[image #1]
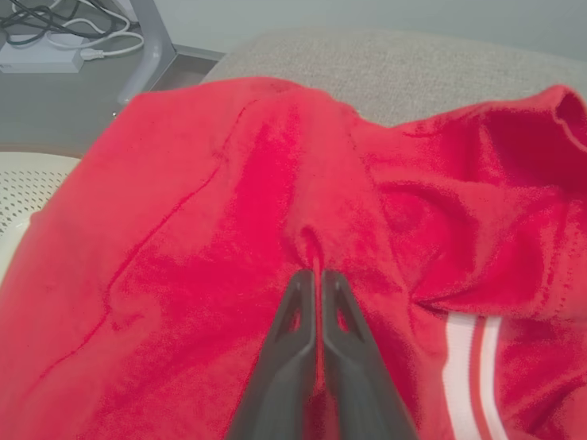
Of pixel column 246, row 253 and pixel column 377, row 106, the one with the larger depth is pixel column 377, row 106.
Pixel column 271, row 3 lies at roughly 559 mm from the camera.
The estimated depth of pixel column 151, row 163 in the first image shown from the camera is 152 mm.
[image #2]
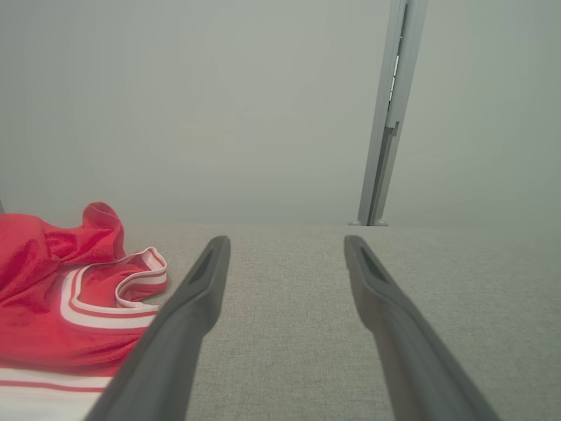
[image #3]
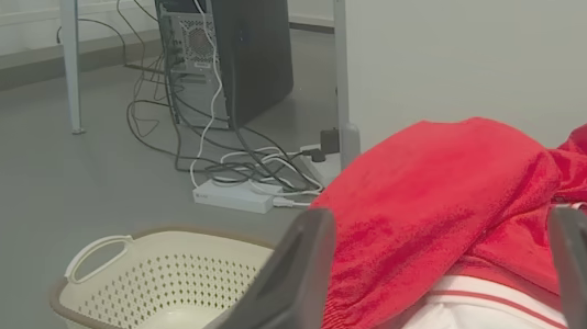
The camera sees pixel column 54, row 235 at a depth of 1280 mm.
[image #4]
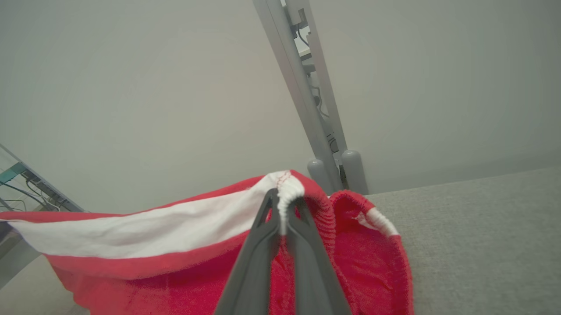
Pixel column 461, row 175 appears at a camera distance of 373 mm.
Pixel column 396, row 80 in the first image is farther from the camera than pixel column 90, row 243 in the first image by 117 mm.
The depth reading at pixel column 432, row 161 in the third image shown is 339 mm.
